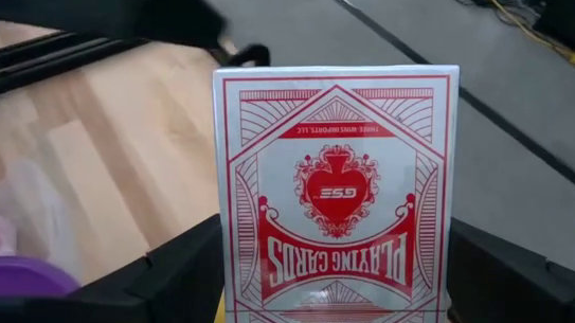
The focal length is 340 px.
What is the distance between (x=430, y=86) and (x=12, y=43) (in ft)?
2.272

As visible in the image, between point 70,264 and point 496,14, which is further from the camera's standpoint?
point 496,14

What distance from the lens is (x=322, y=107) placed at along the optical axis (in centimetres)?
9.2

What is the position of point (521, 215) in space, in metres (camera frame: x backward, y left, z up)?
(-1.429, -1.007, -0.232)

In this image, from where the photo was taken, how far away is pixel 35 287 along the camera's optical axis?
269 mm

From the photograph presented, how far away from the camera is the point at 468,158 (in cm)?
159.1

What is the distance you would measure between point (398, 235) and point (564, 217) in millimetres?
1794

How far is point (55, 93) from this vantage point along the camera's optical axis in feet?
1.747

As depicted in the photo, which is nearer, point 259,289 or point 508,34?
point 259,289

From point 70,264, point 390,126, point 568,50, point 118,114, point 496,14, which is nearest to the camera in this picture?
point 390,126

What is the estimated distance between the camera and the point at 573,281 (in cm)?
6.3

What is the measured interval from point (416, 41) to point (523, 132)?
0.807 meters

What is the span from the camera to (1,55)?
0.544m

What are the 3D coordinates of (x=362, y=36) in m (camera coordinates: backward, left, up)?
(-2.071, -0.452, 0.747)

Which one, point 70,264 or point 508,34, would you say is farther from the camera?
point 508,34

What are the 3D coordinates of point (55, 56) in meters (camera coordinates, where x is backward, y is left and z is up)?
(-0.558, 0.362, 0.164)

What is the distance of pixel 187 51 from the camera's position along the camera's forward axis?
1.980 ft

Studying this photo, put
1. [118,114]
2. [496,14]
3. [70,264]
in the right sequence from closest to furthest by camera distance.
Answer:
1. [70,264]
2. [118,114]
3. [496,14]

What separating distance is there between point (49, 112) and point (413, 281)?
0.571m

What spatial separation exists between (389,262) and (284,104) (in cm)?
5.3

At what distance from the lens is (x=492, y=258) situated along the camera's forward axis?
7.5cm

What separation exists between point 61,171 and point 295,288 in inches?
18.29

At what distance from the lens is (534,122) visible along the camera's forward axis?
1.745 metres
